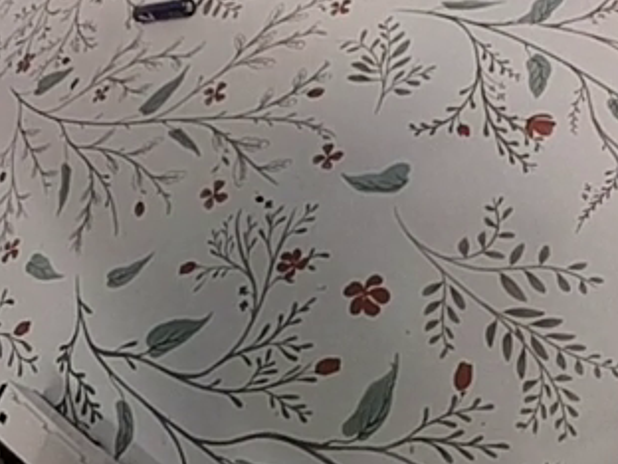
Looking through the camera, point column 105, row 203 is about 0.33 m away.
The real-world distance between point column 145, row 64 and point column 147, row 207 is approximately 0.10 m.
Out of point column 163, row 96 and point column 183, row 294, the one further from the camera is point column 163, row 96.
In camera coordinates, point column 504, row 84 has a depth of 0.27 m.
